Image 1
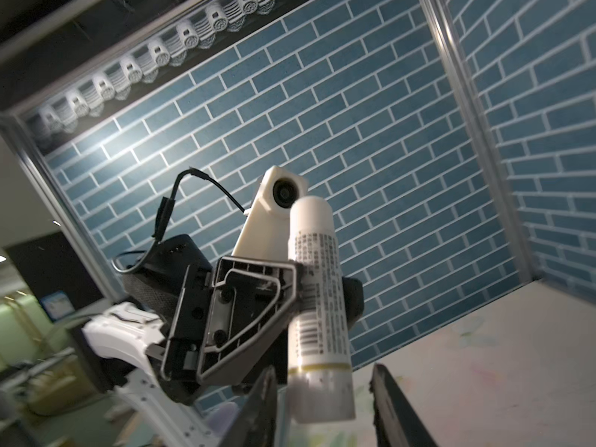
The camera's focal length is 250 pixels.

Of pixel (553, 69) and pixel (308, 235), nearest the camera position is pixel (308, 235).
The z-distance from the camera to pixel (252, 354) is 4.8 inches.
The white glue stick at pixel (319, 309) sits 4.0 inches from the camera.
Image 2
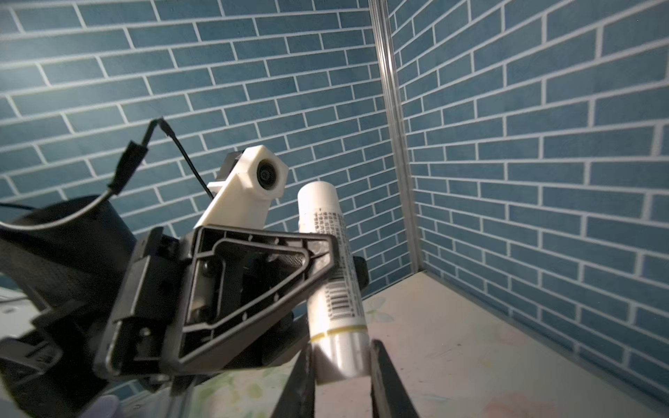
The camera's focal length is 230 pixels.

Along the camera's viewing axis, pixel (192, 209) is 22.3 inches out.
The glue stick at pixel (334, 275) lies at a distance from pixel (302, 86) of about 24.5 inches.
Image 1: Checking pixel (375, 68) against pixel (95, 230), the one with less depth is pixel (375, 68).
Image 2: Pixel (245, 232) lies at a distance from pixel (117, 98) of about 23.3 inches.
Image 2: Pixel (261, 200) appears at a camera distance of 7.4 inches.
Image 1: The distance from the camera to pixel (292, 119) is 25.7 inches.
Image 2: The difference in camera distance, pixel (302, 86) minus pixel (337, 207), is 19.0 inches.
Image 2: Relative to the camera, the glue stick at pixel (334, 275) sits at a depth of 4.1 inches.
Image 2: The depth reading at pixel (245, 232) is 4.8 inches.
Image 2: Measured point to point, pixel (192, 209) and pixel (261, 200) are 18.9 inches apart.
